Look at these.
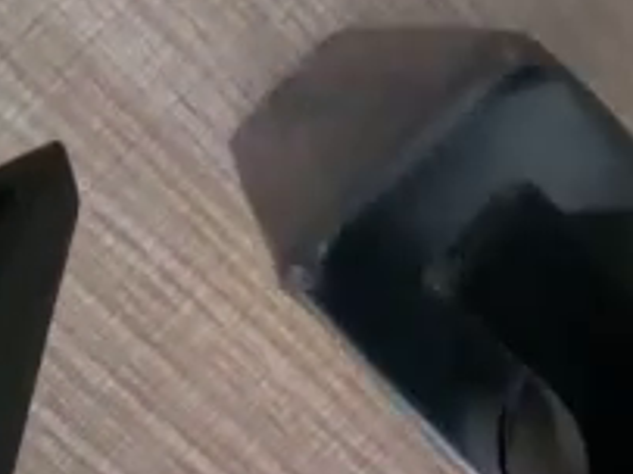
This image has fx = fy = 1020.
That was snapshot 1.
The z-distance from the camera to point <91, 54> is 182 mm.
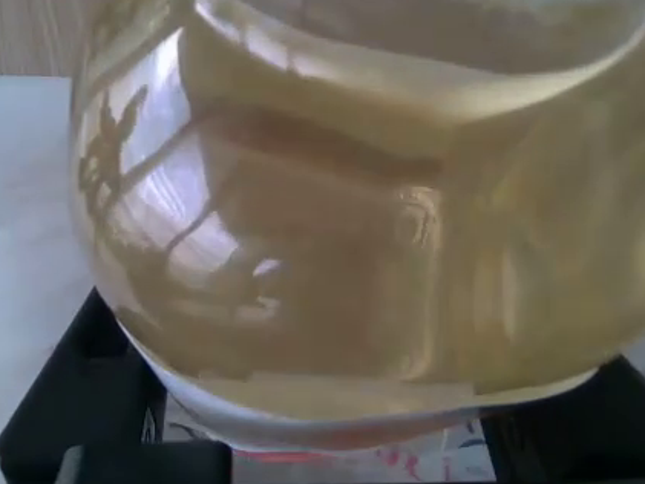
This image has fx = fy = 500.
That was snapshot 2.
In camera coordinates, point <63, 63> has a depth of 277 mm.
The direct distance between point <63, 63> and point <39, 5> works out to 66 mm.
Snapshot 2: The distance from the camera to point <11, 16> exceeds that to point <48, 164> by 147 mm.
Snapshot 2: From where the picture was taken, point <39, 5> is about 304 mm away.
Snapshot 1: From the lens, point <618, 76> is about 196 mm away.
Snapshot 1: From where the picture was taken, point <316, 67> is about 175 mm away.
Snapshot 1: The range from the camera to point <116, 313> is 191 mm.
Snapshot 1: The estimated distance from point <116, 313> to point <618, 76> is 107 mm.
